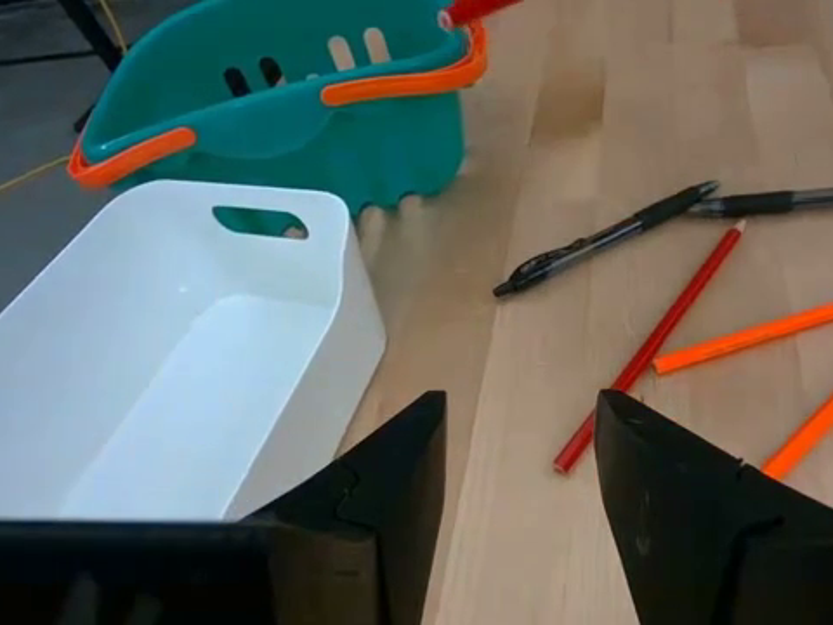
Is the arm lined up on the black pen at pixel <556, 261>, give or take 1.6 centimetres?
No.
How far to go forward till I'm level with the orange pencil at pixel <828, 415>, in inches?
4.1 inches.
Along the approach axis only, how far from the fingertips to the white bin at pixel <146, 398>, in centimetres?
16.6 centimetres.
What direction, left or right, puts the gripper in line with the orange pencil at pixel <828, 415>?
Right.
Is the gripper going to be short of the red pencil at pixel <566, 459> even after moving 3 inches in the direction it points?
Yes.
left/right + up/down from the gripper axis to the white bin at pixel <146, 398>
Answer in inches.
7.2 inches to the left and 3.4 inches down.
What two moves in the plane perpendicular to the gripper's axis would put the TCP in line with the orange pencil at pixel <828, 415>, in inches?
5.3 inches to the right and 2.3 inches down.
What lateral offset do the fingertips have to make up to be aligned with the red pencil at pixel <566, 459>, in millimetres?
28 millimetres to the right.
